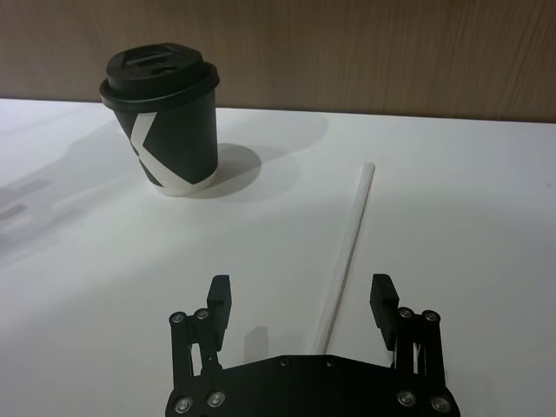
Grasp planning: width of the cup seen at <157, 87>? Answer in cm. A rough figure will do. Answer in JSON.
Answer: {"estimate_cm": 7}
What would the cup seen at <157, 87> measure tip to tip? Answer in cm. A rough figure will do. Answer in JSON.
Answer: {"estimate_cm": 12}
